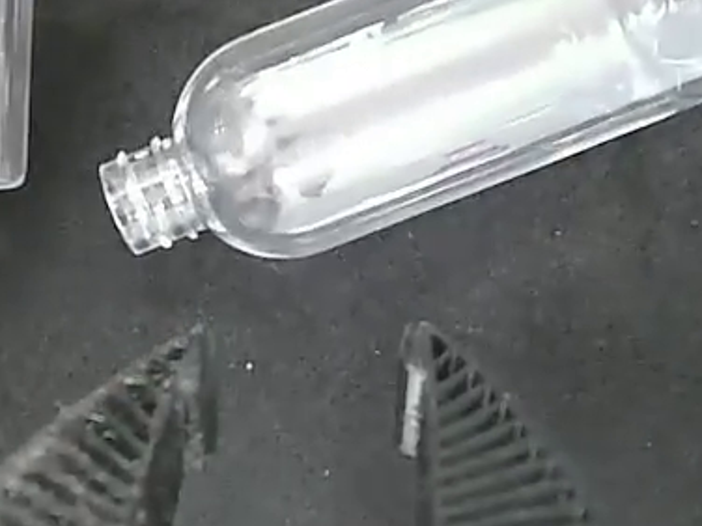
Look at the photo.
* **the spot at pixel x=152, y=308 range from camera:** 175mm.
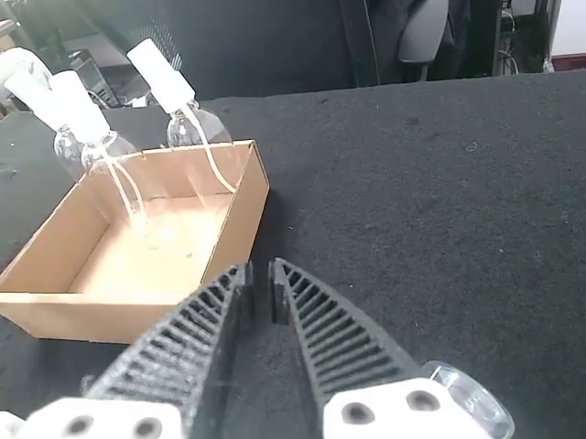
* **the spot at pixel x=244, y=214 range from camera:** 326mm.
